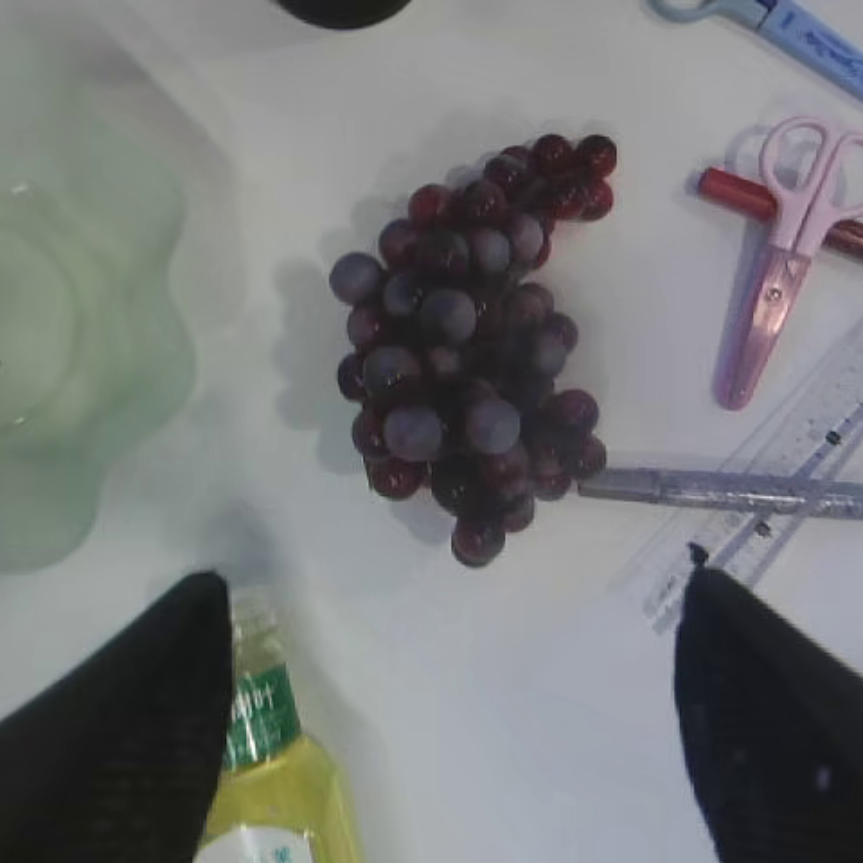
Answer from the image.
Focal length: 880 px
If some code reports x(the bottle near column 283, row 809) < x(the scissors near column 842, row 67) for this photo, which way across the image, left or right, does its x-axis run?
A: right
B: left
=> A
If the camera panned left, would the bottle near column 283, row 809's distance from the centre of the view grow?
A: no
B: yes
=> A
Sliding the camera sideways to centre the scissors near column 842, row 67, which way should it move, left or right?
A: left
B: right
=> B
